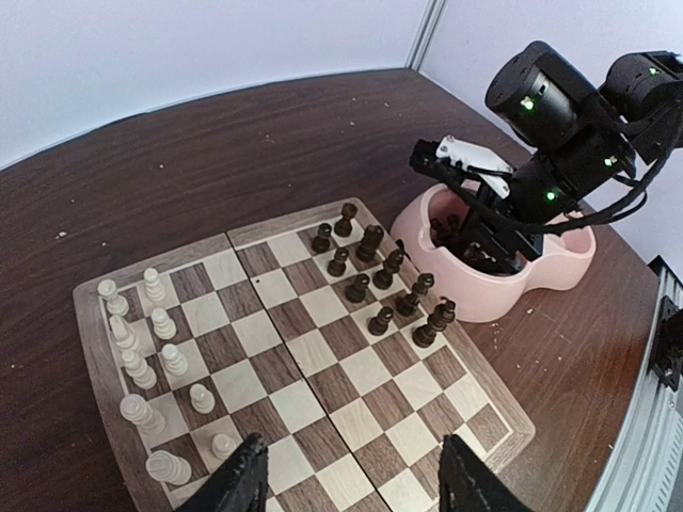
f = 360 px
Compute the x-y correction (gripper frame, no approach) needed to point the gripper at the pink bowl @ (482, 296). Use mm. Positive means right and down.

[119, 69]

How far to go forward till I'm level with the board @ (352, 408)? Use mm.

113

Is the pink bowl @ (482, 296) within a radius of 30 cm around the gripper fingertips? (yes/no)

Yes.

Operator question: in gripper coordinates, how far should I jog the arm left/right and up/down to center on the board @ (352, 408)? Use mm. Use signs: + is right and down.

[-1, 101]

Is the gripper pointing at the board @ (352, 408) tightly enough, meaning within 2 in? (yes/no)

No.

